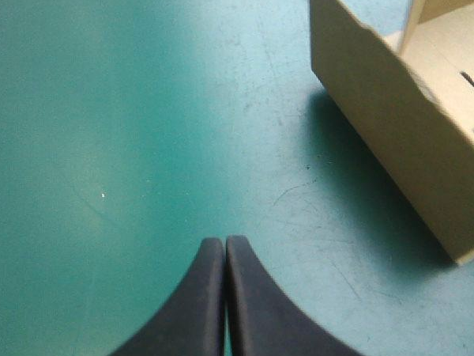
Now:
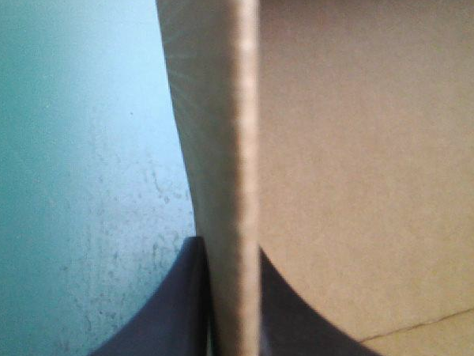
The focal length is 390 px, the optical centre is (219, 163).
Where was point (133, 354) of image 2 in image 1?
on the gripper
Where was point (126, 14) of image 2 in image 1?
out of view
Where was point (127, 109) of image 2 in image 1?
out of view
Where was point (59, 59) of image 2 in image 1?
out of view
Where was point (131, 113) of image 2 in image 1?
out of view
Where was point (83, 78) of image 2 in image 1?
out of view
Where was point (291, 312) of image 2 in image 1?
on the gripper
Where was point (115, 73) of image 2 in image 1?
out of view
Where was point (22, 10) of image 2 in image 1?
out of view
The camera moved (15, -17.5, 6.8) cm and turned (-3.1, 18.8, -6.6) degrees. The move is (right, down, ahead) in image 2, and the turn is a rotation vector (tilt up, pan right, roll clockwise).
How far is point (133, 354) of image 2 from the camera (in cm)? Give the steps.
Match in image 1: it moves with the camera, so can't triangulate
Depth by eye ~ 6.3 cm
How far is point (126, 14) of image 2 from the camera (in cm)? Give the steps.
Match in image 1: out of view, so can't triangulate
Depth by eye ~ 44.7 cm
